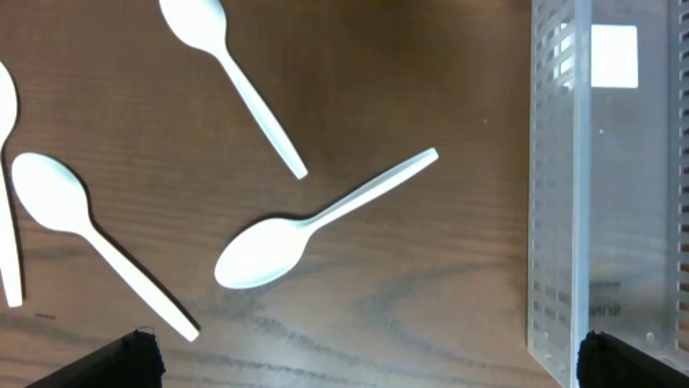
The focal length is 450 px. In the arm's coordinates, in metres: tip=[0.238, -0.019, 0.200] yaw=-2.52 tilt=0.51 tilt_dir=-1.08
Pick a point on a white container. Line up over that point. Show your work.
White container: at (666, 136)
Spot straight below the gripper: (341, 262)
Offset right in the image ≈ 0.234 m
Offset up in the image ≈ 0.091 m
Image right, in the arm's axes = (cos(yaw), sin(yaw)) = (cos(-2.52), sin(-2.52)) = (-0.813, -0.582)
Image up, in the arm's axes = (-sin(yaw), cos(yaw)) = (0.582, -0.813)
Move = offset right × image right + offset up × image up = 0.234 × (-0.813, -0.582) + 0.091 × (0.582, -0.813) = (-0.137, -0.210) m
New position = tip + move = (0.238, -0.019) + (-0.137, -0.210) = (0.101, -0.229) m
Length of the move = √((-0.137)² + (-0.210)²) = 0.251 m
Lined up before moving (within 0.02 m)? 0.251 ≥ 0.02, so no
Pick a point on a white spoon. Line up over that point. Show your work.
White spoon: at (51, 191)
Spot straight below the gripper: (341, 262)
Offset right in the image ≈ -0.194 m
Offset up in the image ≈ 0.045 m
Image right, in the arm's axes = (cos(yaw), sin(yaw)) = (cos(-2.52), sin(-2.52)) = (-0.813, -0.582)
Image up, in the arm's axes = (-sin(yaw), cos(yaw)) = (0.582, -0.813)
Move = offset right × image right + offset up × image up = -0.194 × (-0.813, -0.582) + 0.045 × (0.582, -0.813) = (0.184, 0.076) m
New position = tip + move = (0.238, -0.019) + (0.184, 0.076) = (0.422, 0.057) m
Length of the move = √(0.184² + 0.076²) = 0.199 m
Lined up before moving (within 0.02 m)? 0.199 ≥ 0.02, so no
